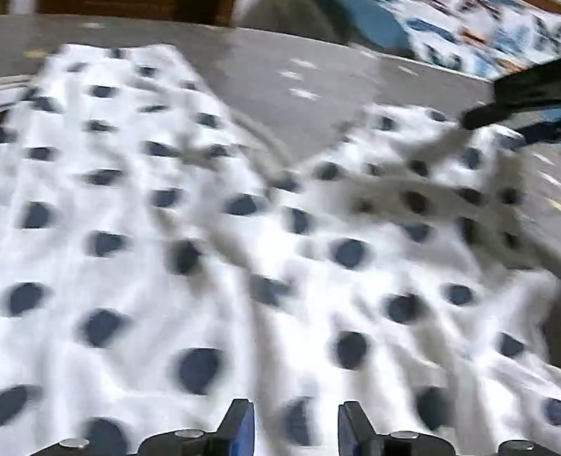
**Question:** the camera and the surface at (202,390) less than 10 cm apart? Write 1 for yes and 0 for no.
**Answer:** 0

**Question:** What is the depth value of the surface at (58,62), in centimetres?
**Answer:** Around 40 cm

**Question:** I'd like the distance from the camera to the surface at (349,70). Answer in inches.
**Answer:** Around 22 in

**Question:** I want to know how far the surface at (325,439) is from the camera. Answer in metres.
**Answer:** Around 0.18 m

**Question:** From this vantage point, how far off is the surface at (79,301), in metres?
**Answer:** Around 0.22 m

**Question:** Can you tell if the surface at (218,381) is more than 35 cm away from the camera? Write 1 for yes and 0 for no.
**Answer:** 0

